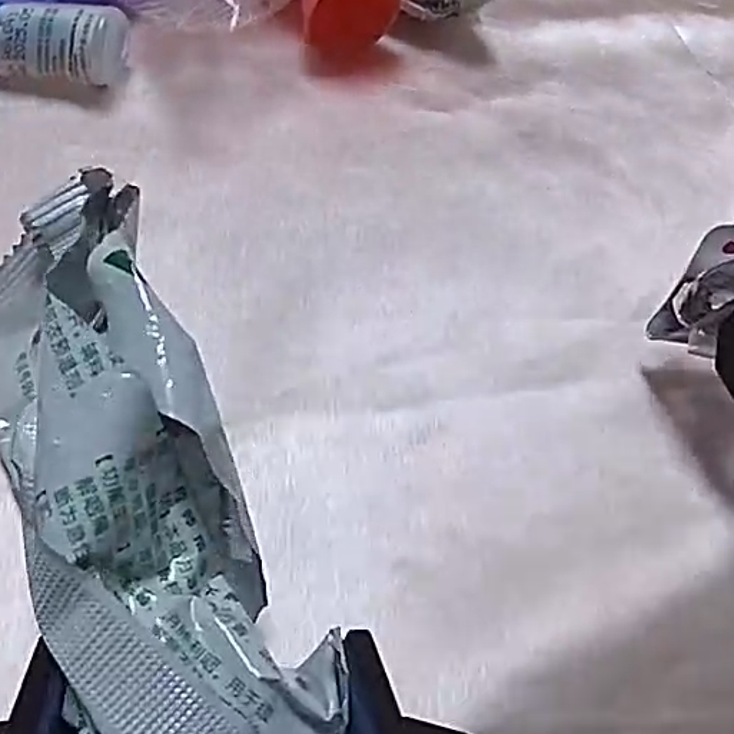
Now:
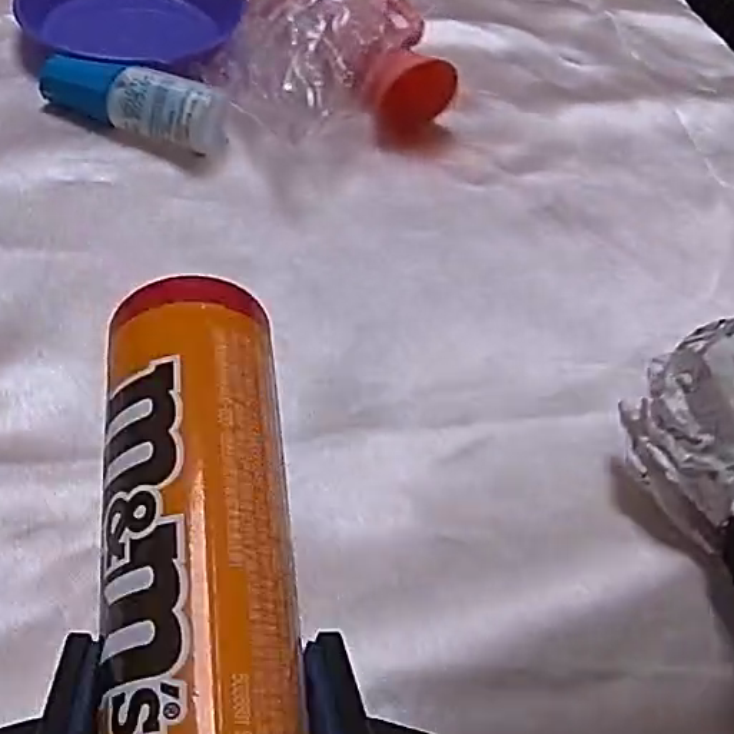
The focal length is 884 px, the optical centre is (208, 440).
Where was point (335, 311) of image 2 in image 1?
[257, 267]
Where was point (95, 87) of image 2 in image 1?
out of view
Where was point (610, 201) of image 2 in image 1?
[600, 125]
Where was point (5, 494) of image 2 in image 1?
out of view
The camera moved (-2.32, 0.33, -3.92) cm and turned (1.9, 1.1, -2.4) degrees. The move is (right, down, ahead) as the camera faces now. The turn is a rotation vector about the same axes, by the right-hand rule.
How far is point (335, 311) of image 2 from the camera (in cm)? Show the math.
Same point in image 1: (257, 267)
Lens distortion: small
With the camera's turn undone = (257, 267) rotated by (-1.9, -1.1, 2.4) degrees = (246, 299)
Parallax in x = 246 − 335 = -89 px
Pixels from centre = 246 − 208 = 38 px
Depth = (focal length × move right − pixels from centre × move ahead) / parallax = (884 × (-2.32) − 38 × (-3.92)) / (-89) = (-2050.88 − (-148.96)) / (-89) = -1901.92 / (-89) = 21.4 cm
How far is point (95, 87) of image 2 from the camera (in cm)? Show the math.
Same point in image 1: out of view, so can't triangulate
Estimated depth ≈ 23.5 cm
